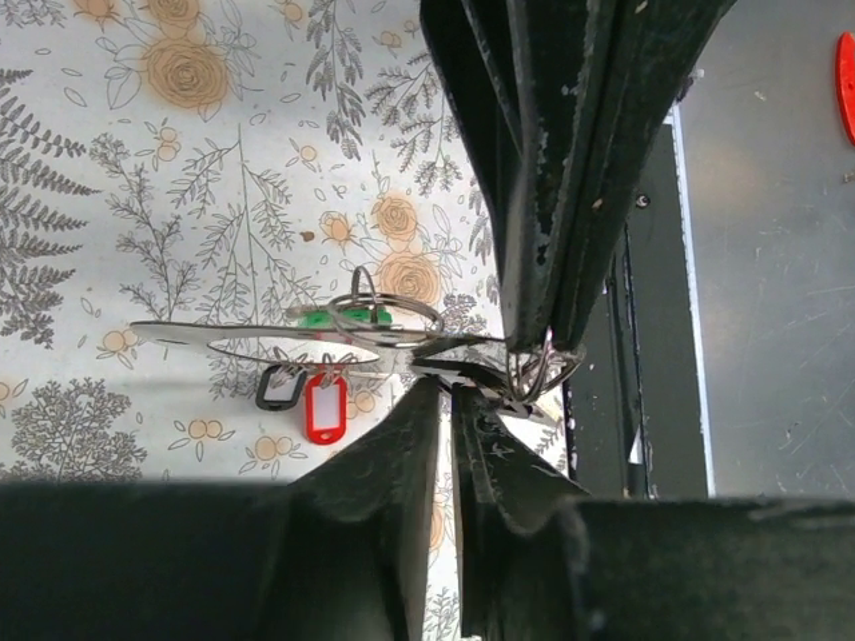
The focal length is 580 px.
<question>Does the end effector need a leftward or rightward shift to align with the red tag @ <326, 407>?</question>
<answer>left</answer>
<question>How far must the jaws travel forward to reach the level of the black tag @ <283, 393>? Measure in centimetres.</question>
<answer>9.3</answer>
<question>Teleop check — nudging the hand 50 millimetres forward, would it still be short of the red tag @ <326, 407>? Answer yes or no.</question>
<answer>Yes.</answer>
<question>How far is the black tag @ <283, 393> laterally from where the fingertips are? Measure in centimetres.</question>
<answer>left by 8.9</answer>
